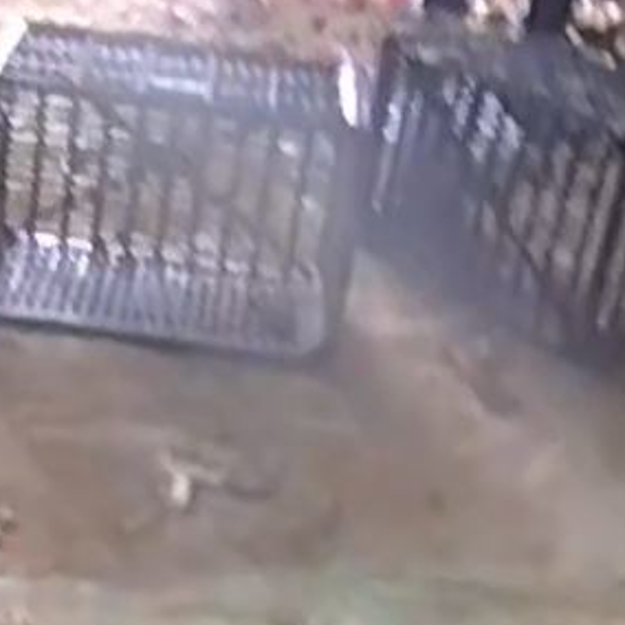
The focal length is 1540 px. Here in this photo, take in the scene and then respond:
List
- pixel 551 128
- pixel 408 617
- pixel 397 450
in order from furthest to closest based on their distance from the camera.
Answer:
1. pixel 551 128
2. pixel 397 450
3. pixel 408 617

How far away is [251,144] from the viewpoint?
2027 mm

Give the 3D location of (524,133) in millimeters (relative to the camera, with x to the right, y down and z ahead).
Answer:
(269, -229, 2001)

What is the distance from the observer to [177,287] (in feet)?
6.399

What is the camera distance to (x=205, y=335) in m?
1.882

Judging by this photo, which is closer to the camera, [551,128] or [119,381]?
[119,381]

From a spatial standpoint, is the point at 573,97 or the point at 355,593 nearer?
the point at 355,593

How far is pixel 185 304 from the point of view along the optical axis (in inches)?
75.95

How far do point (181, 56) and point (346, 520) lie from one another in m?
0.655

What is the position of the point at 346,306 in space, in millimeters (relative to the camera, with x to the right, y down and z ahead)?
(43, -7, 1987)

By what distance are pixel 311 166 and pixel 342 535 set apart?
716mm

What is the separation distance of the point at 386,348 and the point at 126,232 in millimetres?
381

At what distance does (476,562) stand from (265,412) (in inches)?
13.33

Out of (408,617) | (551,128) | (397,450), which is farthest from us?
(551,128)

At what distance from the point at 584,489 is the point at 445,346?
369 mm

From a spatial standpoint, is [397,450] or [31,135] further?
[31,135]

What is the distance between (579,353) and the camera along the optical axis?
1971 millimetres

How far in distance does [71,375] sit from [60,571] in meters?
0.400

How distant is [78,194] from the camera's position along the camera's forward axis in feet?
6.621

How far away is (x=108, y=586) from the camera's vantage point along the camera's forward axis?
132.7 centimetres

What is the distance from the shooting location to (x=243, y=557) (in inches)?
55.06

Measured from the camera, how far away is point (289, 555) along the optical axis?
4.658ft

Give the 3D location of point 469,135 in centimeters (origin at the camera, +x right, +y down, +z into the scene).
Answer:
(21.2, -24.1, 213.0)
